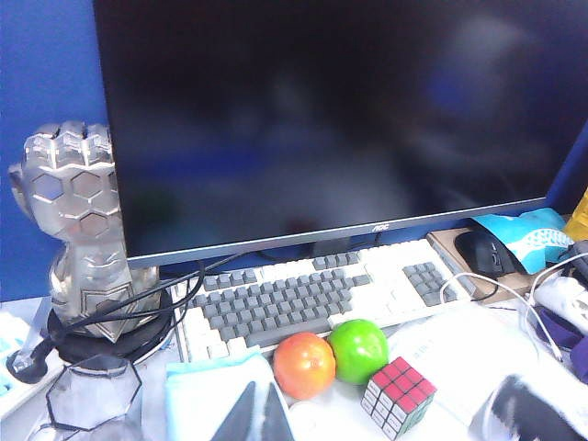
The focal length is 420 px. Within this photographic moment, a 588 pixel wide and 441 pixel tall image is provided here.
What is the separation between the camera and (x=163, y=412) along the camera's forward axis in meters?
0.48

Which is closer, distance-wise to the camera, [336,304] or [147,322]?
[147,322]

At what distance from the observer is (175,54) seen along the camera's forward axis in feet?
1.05

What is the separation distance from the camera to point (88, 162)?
40.8cm

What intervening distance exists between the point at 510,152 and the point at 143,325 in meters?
0.53

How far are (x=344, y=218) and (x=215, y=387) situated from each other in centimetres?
24.4

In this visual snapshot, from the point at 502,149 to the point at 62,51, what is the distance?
0.52 m

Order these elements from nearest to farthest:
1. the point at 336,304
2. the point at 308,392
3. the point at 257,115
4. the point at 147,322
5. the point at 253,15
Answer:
1. the point at 253,15
2. the point at 257,115
3. the point at 308,392
4. the point at 147,322
5. the point at 336,304

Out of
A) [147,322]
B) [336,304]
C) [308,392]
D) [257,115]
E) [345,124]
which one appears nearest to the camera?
[257,115]

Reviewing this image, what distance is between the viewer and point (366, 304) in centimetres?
61.4

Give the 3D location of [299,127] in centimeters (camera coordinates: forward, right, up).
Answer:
(40.2, -0.2, 9.1)

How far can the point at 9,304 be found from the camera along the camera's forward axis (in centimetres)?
56.8

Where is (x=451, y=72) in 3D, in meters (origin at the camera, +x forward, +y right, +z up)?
(0.436, 0.156, 0.156)

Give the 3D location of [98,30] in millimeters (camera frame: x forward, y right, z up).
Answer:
(292, -142, 133)

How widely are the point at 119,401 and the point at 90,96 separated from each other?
0.33m

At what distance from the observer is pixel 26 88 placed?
1.404 ft

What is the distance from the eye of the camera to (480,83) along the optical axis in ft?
1.51

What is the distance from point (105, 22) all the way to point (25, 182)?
0.20 m

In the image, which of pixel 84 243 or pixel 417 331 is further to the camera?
pixel 417 331

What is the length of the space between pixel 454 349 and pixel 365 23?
46.3cm

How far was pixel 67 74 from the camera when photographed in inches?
17.06

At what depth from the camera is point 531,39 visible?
0.45m

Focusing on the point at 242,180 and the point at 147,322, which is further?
the point at 147,322
